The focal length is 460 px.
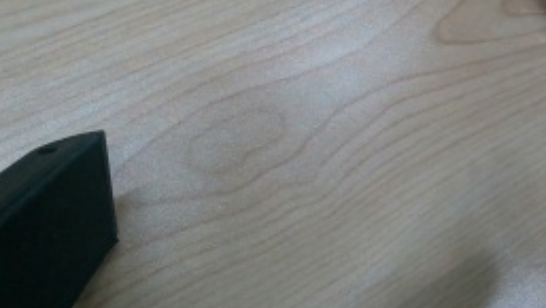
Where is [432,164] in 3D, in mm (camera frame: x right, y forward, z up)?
(40, 113, -3)

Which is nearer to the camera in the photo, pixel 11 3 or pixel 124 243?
pixel 124 243

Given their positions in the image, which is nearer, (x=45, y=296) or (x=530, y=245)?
(x=45, y=296)

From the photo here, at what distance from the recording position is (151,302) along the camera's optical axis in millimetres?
93

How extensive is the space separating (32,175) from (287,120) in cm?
6.0

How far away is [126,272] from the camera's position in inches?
3.74

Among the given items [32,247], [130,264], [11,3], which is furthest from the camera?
[11,3]

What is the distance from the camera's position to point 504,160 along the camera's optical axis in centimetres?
11.5

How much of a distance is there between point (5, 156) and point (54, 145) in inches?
1.17

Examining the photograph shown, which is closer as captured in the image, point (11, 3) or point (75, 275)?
point (75, 275)

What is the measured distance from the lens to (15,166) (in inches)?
2.89

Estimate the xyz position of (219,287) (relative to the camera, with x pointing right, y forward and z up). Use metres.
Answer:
(-0.011, 0.096, -0.027)

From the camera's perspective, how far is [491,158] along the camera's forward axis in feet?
0.378

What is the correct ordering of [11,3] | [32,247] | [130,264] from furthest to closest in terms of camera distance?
[11,3]
[130,264]
[32,247]

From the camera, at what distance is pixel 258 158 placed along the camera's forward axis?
0.354 ft

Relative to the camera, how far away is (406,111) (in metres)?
0.118

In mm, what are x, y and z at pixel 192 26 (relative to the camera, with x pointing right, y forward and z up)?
(-21, 121, 34)

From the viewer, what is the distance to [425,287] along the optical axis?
100mm

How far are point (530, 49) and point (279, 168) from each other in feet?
0.281

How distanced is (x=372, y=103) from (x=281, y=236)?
0.043m

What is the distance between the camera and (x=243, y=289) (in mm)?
96

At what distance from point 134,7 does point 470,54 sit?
0.094 meters

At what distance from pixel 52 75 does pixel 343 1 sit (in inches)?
3.12
